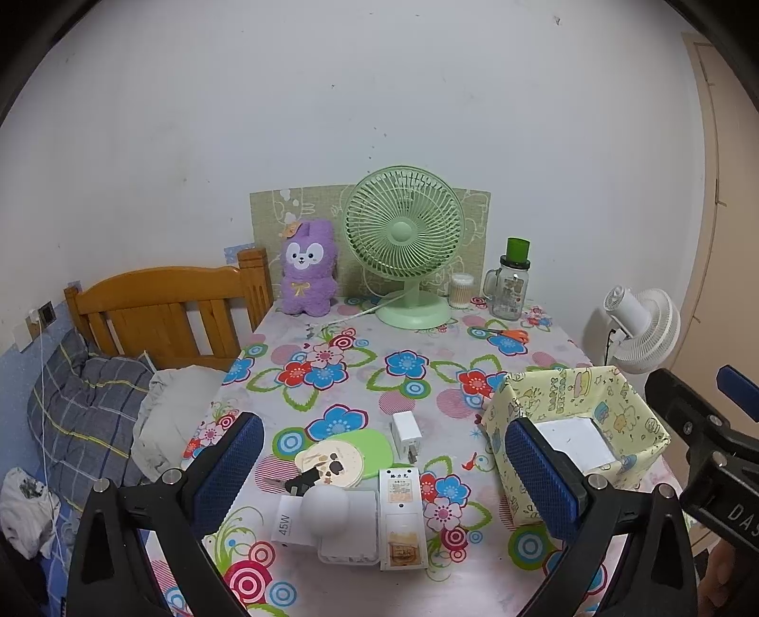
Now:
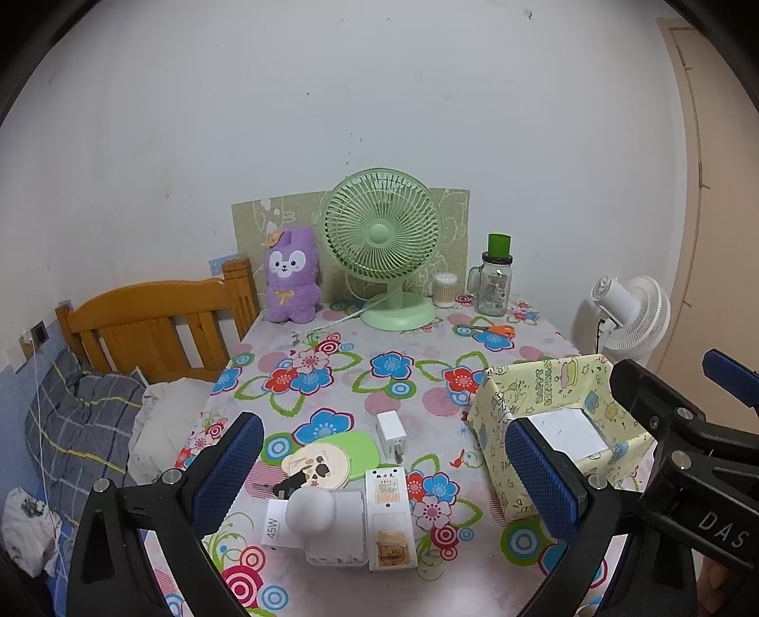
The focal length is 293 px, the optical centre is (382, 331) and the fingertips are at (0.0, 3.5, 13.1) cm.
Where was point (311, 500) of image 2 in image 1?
[325, 498]
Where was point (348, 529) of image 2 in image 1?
[361, 528]
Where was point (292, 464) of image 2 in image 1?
[305, 460]
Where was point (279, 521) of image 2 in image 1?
[292, 518]
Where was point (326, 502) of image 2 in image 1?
[340, 501]
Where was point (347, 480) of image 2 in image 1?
[360, 478]
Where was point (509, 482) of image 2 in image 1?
[521, 488]
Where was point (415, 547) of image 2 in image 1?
[426, 548]
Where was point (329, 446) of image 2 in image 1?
[343, 443]
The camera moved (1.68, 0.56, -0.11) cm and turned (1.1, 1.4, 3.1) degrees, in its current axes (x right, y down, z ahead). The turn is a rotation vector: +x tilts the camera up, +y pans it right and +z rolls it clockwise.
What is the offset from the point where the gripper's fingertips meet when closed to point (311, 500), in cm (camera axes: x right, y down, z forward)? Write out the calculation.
In image 1: (325, 498)
Lens distortion: too large to triangulate
Estimated depth ≈ 23.6 cm
Right of the camera ≈ -6.6 cm
Down from the camera ≈ 15.8 cm
Offset = (right, down, depth) - fingertips = (-6.6, 15.8, 23.6) - (0.0, 3.5, 13.1) = (-6.6, 12.3, 10.5) cm
Would the fingertips close on that exact spot? no
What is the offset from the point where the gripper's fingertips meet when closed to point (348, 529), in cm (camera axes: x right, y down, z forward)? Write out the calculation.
In image 1: (361, 528)
Lens distortion: too large to triangulate
Estimated depth ≈ 22.7 cm
Right of the camera ≈ -3.2 cm
Down from the camera ≈ 18.4 cm
Offset = (right, down, depth) - fingertips = (-3.2, 18.4, 22.7) - (0.0, 3.5, 13.1) = (-3.2, 14.9, 9.6) cm
Would the fingertips close on that exact spot? no
